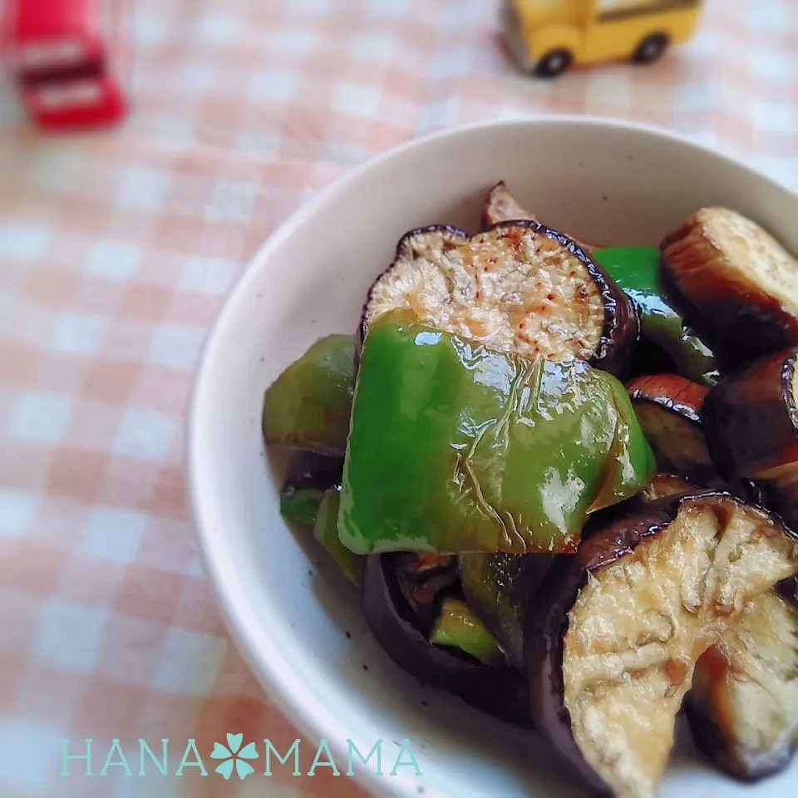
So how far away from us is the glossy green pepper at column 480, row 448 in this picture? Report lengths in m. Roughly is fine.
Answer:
0.18
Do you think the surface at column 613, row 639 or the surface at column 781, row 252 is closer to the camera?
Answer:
surface at column 613, row 639
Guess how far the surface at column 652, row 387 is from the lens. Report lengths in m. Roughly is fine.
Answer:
0.20
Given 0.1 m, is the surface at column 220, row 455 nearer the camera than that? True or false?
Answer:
false
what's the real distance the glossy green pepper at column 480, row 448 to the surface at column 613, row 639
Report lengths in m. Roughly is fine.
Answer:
0.03
